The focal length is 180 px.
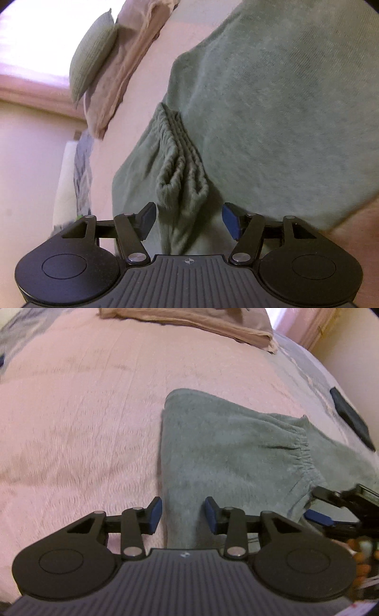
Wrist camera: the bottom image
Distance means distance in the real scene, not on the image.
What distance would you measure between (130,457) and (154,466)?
0.108 ft

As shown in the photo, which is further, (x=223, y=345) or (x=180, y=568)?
(x=223, y=345)

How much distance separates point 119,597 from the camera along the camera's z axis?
0.039 m

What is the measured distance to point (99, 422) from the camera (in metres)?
0.231

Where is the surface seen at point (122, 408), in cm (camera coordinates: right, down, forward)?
(-10.1, -8.1, 25.6)

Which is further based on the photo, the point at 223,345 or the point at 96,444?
the point at 223,345

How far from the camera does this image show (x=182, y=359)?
0.383 metres

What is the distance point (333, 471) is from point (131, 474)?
39.5cm

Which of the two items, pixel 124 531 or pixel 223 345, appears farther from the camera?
pixel 223 345

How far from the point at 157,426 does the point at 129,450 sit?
5.7 cm

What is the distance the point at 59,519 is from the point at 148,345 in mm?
443

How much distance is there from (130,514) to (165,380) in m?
0.294

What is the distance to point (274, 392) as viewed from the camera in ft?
1.341

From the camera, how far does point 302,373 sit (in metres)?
0.602

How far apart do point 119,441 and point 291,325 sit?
207.8cm

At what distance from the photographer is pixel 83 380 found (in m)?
0.275

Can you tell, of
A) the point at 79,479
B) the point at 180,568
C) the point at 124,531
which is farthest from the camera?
the point at 79,479

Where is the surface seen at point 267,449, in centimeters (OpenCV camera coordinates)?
(11.5, -1.6, 23.6)

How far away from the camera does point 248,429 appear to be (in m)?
0.239

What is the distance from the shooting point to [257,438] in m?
0.237

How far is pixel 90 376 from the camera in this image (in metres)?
0.285

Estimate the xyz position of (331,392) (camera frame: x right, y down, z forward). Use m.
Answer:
(0.730, -0.343, 0.622)

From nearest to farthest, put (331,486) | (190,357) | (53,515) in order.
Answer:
(53,515)
(331,486)
(190,357)
